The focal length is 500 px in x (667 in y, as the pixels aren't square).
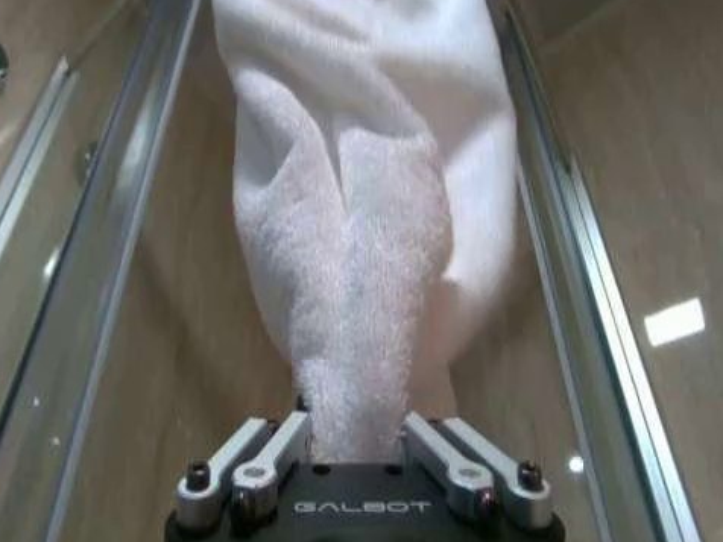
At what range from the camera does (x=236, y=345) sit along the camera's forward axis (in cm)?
129.6

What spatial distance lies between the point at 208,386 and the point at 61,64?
2.085 feet

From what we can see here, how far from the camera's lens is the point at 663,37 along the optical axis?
121.5cm

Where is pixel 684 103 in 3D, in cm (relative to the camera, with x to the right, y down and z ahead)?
(69.4, -27.2, 111.0)

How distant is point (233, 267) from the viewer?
136.2 cm

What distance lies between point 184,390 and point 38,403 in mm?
687

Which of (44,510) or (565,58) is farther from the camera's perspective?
(565,58)

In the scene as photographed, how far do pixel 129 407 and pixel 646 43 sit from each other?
1.350 metres

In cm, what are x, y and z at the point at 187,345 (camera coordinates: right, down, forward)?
(-41.8, 13.4, 115.3)

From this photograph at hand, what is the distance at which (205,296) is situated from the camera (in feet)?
4.106

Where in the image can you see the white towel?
(362, 148)

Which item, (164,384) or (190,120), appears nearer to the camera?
(164,384)

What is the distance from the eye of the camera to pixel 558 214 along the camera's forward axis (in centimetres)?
74.8

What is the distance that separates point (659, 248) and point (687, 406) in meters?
0.249

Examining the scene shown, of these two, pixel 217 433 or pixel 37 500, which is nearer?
pixel 37 500

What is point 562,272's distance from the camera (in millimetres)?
703

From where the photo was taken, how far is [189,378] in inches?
44.39

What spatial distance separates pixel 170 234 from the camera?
1211 mm
